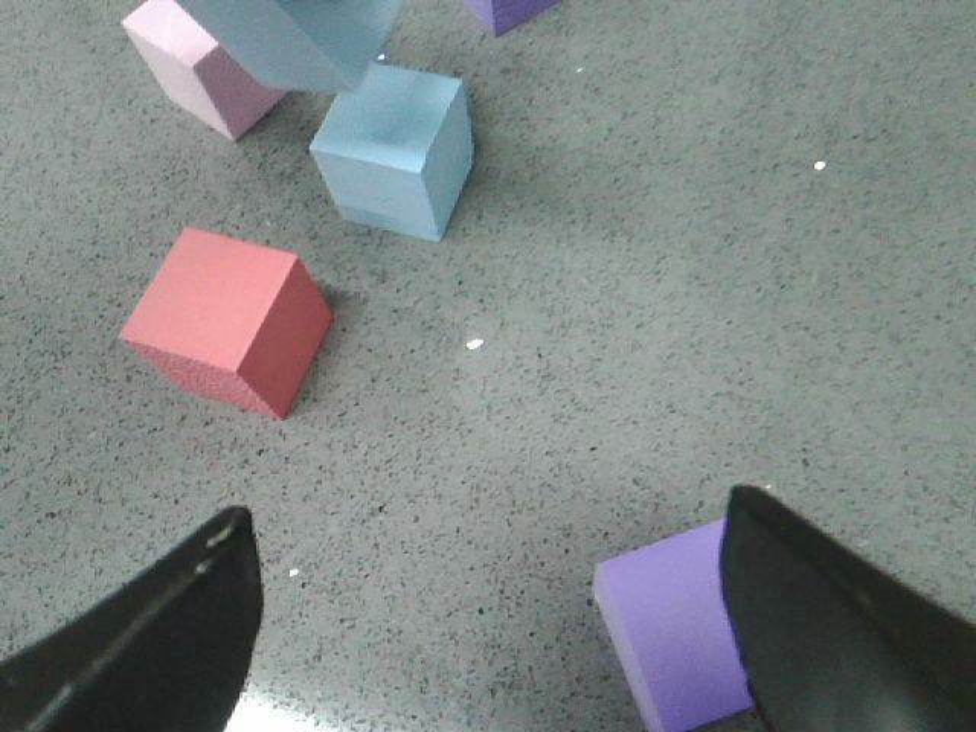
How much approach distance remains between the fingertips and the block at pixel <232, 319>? 21.9 centimeters.
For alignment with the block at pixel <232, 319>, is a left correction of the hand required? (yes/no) Yes.
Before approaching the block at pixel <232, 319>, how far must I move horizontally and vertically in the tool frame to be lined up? 11.6 centimeters to the left; 3.4 centimeters down.
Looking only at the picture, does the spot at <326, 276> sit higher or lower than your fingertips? Higher.
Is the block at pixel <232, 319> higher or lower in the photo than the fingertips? Higher.
